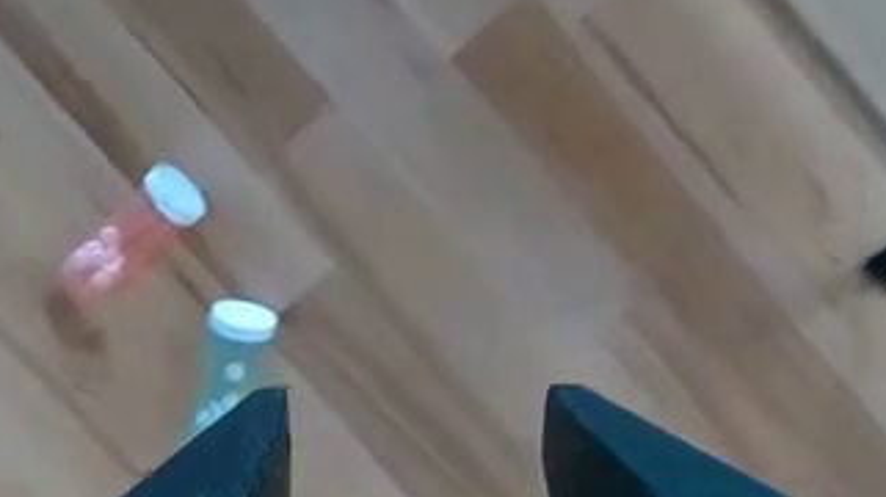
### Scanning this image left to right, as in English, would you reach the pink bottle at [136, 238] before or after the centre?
Before.

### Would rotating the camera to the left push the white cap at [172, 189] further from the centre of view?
No.

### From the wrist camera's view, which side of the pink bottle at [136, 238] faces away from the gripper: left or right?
Left.

